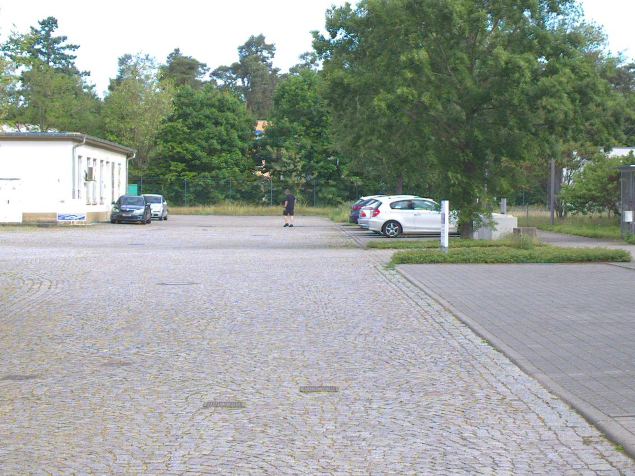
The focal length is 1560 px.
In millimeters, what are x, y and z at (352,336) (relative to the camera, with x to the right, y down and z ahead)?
(392, 1101, 17522)

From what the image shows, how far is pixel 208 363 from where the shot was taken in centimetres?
1450

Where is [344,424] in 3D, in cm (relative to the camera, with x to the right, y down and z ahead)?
(19, 129, 1085)

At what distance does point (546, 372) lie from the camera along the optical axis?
14213 mm

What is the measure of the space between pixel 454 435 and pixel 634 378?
351cm

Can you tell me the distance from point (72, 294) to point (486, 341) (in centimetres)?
1001

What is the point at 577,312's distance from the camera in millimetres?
20883

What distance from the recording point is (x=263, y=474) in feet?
29.1

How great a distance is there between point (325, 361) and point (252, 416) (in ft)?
11.4

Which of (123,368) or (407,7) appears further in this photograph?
(407,7)

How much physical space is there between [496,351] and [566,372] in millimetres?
2259

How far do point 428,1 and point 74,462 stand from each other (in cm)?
3386

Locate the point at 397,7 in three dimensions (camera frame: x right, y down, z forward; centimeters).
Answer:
(224, -642, 4378)

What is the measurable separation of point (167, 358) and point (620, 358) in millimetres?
4381

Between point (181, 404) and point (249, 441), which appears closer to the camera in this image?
point (249, 441)

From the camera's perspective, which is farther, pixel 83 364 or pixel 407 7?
pixel 407 7

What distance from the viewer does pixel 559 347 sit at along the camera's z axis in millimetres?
16282

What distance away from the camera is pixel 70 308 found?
70.0 ft

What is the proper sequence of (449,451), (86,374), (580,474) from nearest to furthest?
(580,474) → (449,451) → (86,374)

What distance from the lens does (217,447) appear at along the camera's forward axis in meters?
9.77

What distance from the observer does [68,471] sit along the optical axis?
8.95 meters

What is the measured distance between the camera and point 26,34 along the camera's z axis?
1691 cm

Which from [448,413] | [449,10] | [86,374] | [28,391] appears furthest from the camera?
[449,10]
